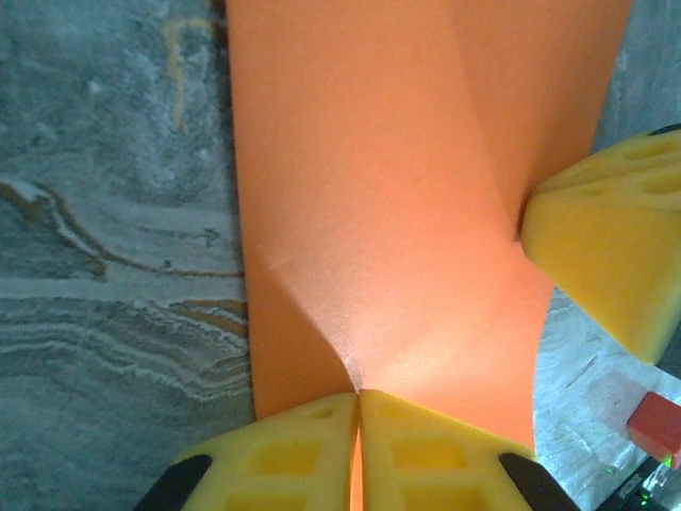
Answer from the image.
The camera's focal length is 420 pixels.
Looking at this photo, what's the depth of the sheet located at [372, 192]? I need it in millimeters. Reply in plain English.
Estimated at 72mm.
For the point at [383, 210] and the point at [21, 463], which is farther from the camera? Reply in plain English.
Farther: the point at [383, 210]
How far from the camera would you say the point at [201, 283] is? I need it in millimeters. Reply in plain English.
It's about 60mm away.
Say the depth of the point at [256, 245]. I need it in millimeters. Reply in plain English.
Depth: 62mm.
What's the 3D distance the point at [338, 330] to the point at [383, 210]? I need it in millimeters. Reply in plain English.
About 24mm.
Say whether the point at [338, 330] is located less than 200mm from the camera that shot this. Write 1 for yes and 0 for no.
1
